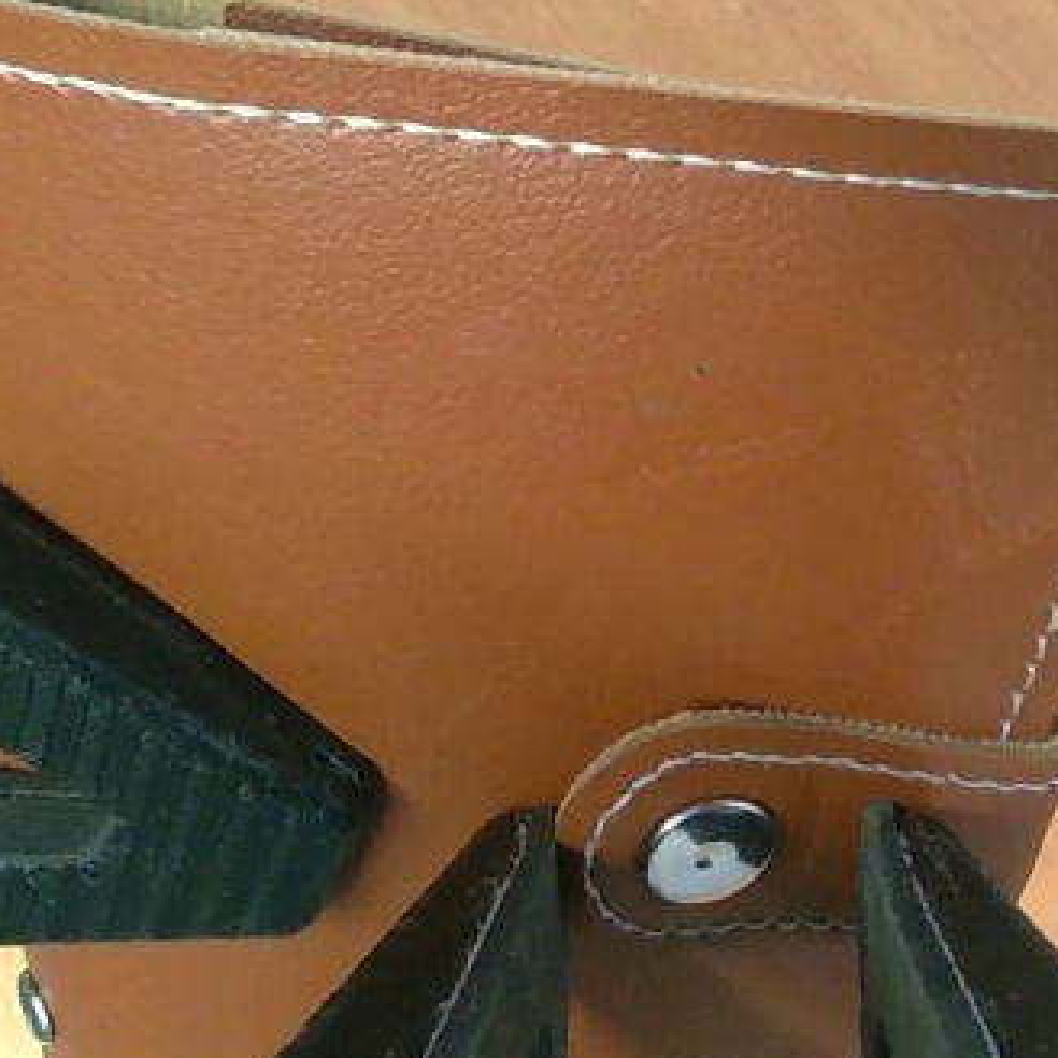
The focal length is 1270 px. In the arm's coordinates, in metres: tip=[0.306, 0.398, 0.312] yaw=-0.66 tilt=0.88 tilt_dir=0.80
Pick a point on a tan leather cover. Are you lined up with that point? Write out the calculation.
Tan leather cover: at (643, 449)
Going straight down, the gripper lands at: (711, 875)
Gap right in the picture ≈ -0.009 m
Gap up in the picture ≈ 0.022 m
Picture right, in the arm's axes = (cos(yaw), sin(yaw)) = (cos(-0.66), sin(-0.66)) = (0.790, -0.613)
Picture up, in the arm's axes = (-sin(yaw), cos(yaw)) = (0.613, 0.790)
Move = gap right × picture right + gap up × picture up = -0.009 × (0.790, -0.613) + 0.022 × (0.613, 0.790) = (0.006, 0.023) m
New position = tip + move = (0.306, 0.398) + (0.006, 0.023) = (0.312, 0.421) m
Distance to move = √(0.006² + 0.023²) = 0.024 m
Lined up (within 0.02 m)? 0.024 ≥ 0.02, so no
